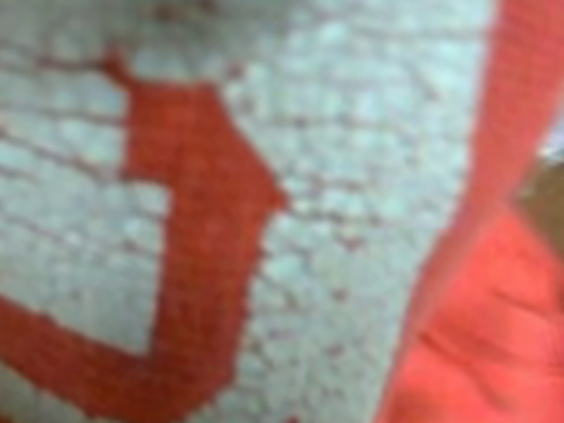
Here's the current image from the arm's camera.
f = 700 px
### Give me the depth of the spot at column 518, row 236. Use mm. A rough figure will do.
About 244 mm

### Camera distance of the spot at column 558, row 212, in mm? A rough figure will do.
About 252 mm

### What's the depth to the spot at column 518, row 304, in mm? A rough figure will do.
About 242 mm

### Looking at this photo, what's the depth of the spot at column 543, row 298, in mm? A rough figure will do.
About 247 mm

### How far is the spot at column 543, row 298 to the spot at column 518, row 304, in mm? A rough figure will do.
About 11 mm

